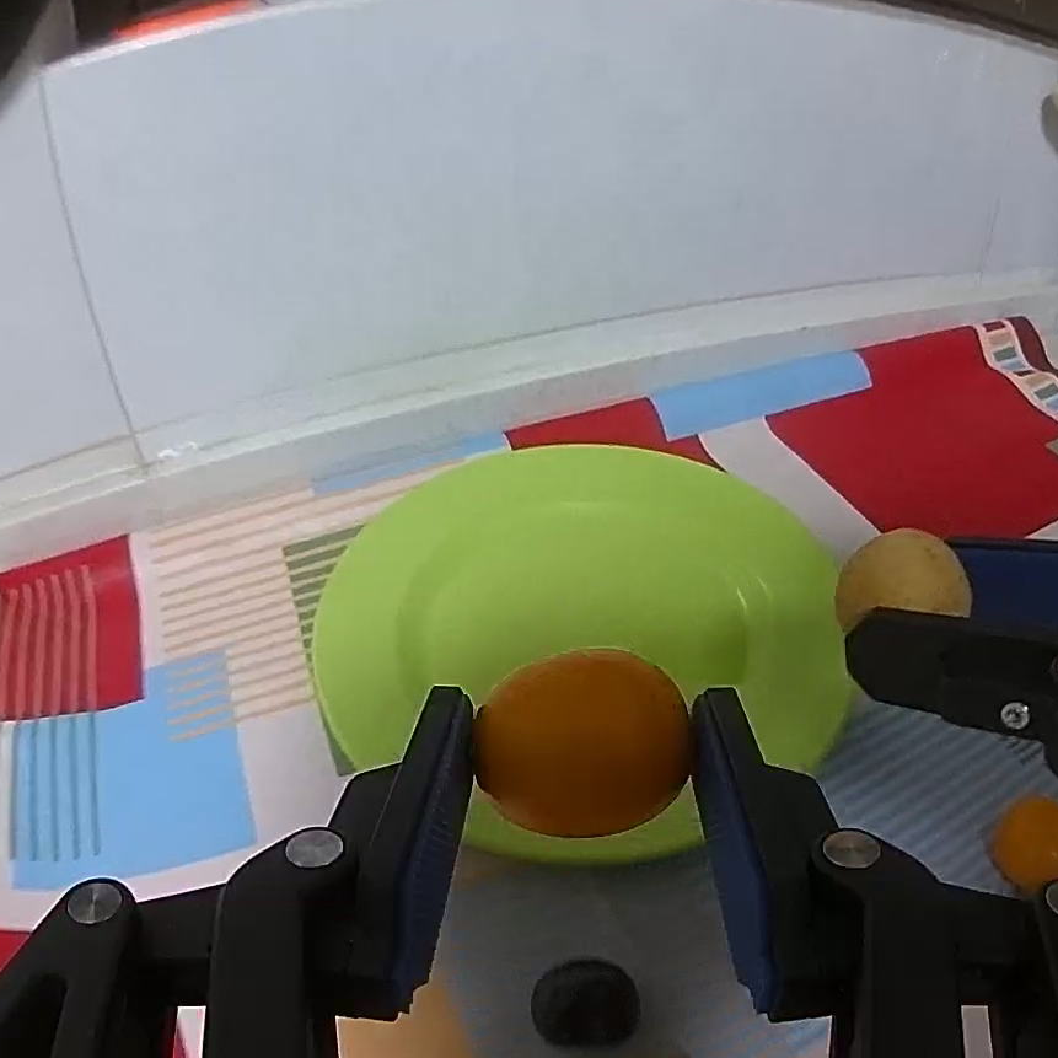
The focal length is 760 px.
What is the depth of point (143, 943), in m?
0.061
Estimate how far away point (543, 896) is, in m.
0.222
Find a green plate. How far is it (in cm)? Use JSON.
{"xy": [511, 560], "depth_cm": 33.3}
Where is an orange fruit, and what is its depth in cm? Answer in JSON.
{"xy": [586, 737], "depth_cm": 10.3}
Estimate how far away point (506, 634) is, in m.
0.303
